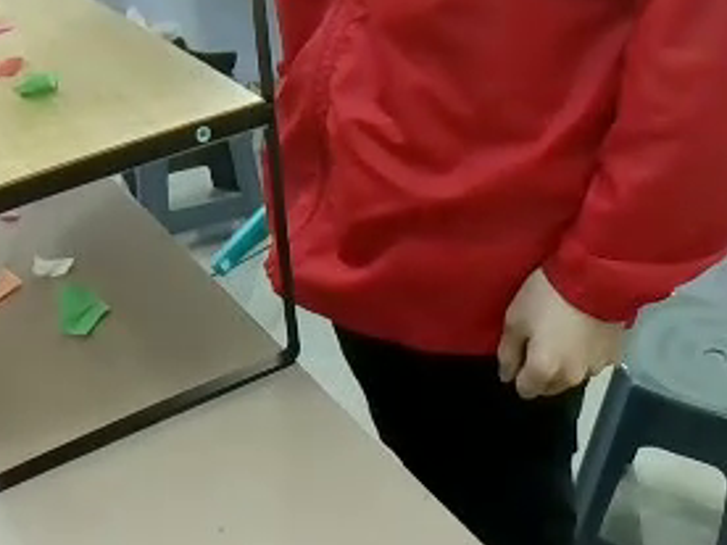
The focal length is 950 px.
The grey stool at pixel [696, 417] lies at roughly 46.1 in from the camera.
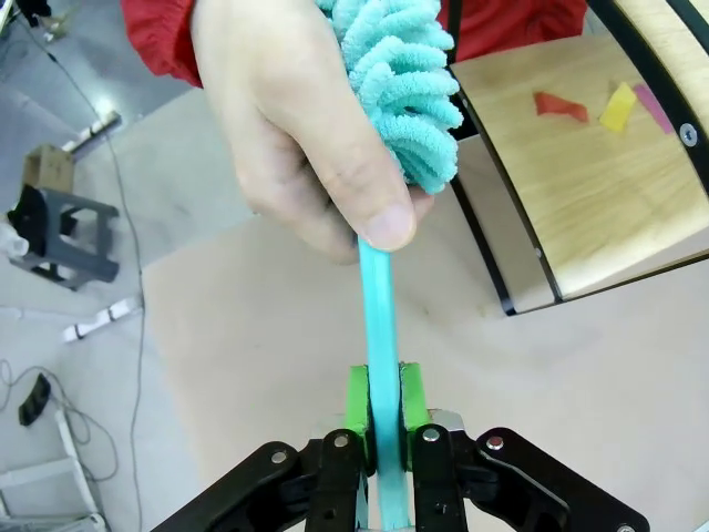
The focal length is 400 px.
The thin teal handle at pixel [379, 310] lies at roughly 4.8 in from the camera.
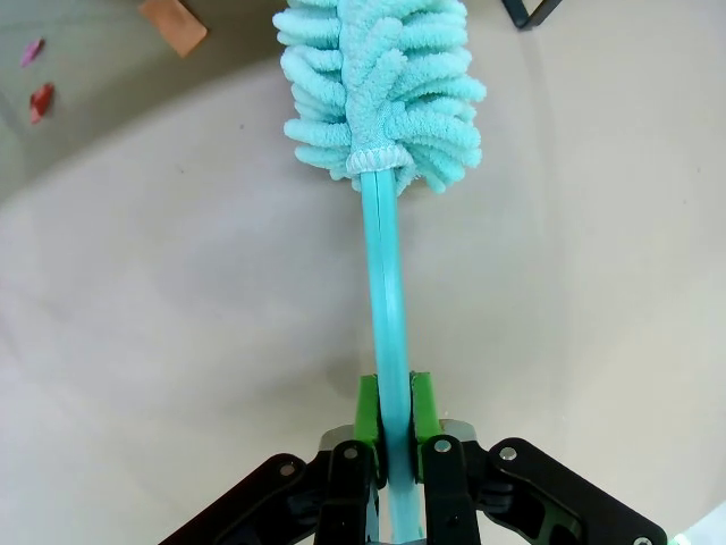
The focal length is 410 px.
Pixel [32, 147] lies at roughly 7.2 in from the camera.
